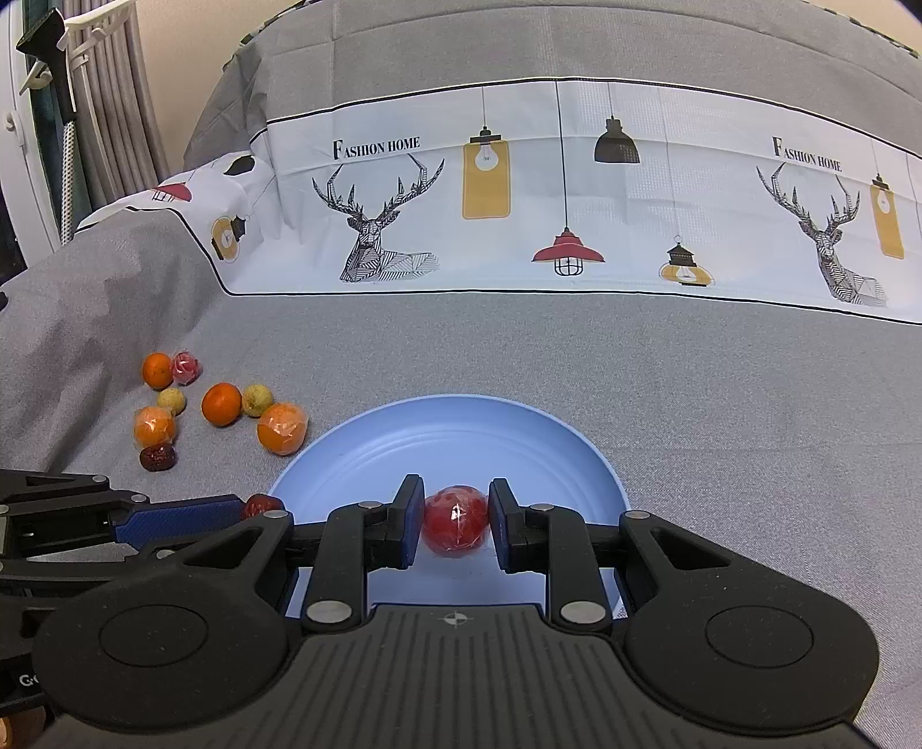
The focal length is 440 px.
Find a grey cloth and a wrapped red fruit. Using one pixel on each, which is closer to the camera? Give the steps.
Grey cloth: at (519, 352), depth ≈ 35.9 cm
Wrapped red fruit: at (456, 520), depth ≈ 15.1 cm
Compare the depths: 15.1 < 35.9
Answer: wrapped red fruit
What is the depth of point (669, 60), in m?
0.399
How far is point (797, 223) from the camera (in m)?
0.404
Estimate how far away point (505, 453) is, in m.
0.264
